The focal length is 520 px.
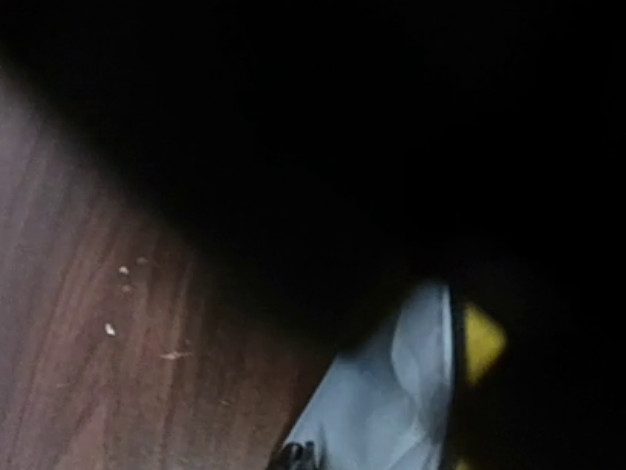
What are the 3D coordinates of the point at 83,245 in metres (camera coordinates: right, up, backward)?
(-0.086, -0.005, -0.180)

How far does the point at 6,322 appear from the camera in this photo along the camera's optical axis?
0.576 feet

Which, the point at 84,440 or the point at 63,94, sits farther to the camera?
the point at 63,94

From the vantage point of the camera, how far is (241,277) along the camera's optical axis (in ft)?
0.586

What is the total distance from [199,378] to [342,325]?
0.175 feet

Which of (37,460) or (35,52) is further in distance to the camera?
(35,52)

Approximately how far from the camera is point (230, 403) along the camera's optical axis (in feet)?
0.564

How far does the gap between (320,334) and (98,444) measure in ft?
0.304

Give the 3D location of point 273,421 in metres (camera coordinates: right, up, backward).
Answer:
(-0.015, -0.064, -0.171)

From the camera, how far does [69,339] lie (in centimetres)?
17.5

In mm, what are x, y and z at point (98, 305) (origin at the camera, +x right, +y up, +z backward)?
(-78, -26, -177)

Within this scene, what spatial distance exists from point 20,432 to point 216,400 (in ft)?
0.269

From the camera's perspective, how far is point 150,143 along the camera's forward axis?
18.6 cm

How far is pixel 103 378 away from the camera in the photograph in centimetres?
17.3

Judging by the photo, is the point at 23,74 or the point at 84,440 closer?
the point at 84,440

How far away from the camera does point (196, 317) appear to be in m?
0.176

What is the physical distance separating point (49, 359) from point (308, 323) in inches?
3.88

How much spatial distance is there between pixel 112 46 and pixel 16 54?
48 mm

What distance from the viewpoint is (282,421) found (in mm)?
171

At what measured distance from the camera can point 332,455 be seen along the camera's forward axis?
91mm

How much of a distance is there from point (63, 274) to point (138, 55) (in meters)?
0.089
